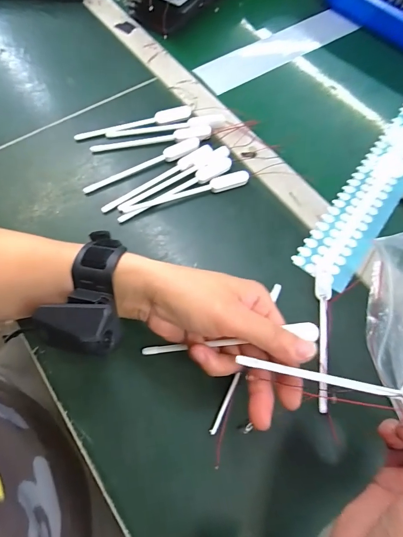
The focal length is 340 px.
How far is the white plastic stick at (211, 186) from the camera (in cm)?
37.9
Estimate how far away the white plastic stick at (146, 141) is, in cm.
40.6
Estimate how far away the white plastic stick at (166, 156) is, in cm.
39.0
